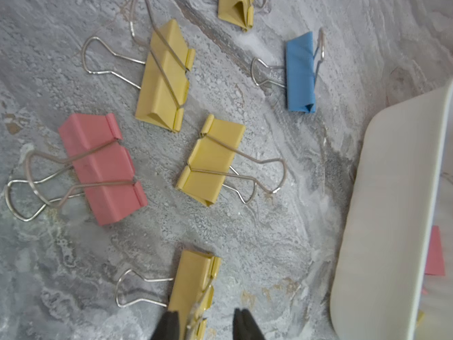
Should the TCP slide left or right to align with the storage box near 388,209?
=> right
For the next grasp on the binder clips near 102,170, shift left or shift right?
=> left
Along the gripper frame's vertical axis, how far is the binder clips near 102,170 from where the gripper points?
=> 4.5 centimeters up
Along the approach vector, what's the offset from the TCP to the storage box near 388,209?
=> 8.9 centimeters
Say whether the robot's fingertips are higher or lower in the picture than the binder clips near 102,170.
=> lower
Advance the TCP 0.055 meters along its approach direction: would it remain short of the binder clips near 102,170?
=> nope
